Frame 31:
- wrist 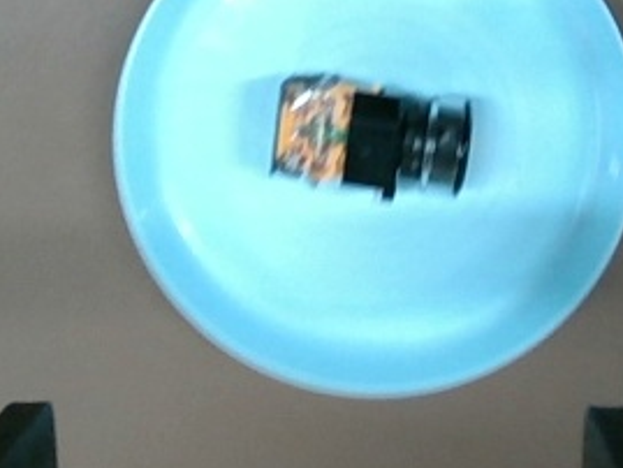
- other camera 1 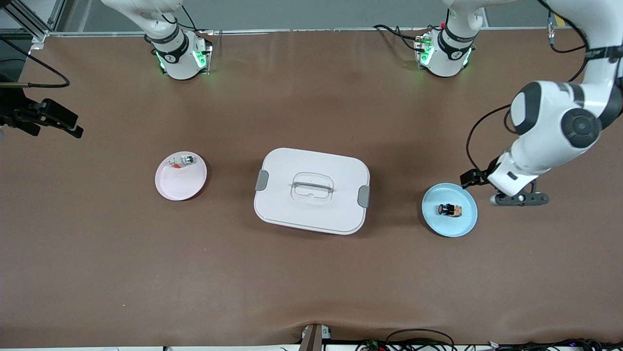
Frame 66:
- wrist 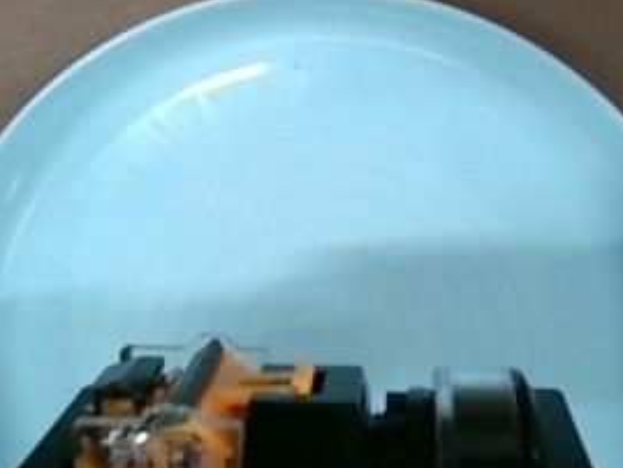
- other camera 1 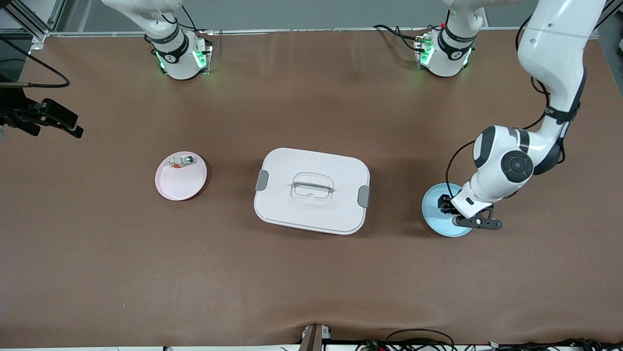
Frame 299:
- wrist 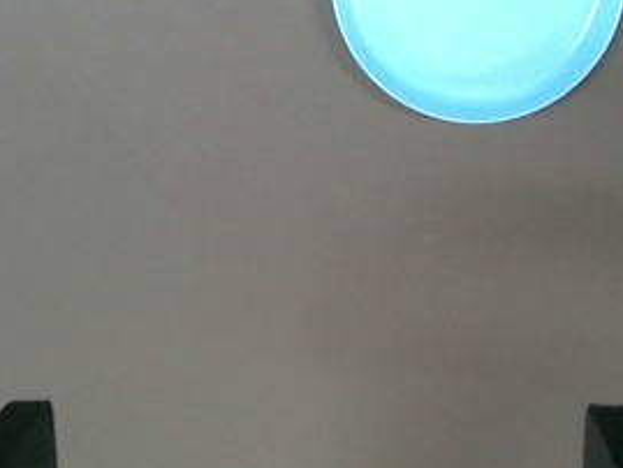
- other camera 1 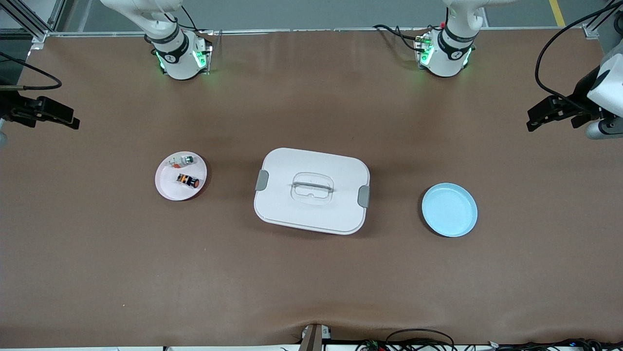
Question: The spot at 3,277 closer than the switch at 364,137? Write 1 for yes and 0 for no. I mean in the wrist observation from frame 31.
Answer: 0

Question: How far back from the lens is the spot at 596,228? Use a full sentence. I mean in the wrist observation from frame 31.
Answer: The estimated depth of the spot at 596,228 from the camera is 0.32 meters.

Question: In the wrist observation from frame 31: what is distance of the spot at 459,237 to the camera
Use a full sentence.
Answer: In camera coordinates, the spot at 459,237 has a depth of 0.34 meters.

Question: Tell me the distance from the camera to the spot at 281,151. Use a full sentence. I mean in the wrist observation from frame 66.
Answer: From the look of it, the spot at 281,151 is 0.21 meters from the camera.

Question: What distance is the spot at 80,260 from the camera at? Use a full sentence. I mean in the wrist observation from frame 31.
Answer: The z-distance from the camera to the spot at 80,260 is 0.36 meters.

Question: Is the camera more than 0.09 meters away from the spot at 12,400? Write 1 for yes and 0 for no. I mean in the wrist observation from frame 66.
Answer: 1

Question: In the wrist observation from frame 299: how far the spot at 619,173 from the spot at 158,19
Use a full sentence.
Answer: The actual distance between the spot at 619,173 and the spot at 158,19 is close to 0.32 meters.

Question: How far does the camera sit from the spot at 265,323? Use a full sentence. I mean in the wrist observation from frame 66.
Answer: From the look of it, the spot at 265,323 is 0.22 meters from the camera.

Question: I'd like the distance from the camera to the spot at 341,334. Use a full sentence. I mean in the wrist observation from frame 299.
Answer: The picture puts the spot at 341,334 at a depth of 0.65 meters.

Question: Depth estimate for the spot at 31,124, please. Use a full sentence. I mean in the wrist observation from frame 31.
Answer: Measured from the camera, the spot at 31,124 is 0.34 meters away.

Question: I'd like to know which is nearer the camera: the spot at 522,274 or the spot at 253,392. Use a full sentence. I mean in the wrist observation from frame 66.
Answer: Measured from the camera, the closer of the spot at 522,274 and the spot at 253,392 is the spot at 253,392.

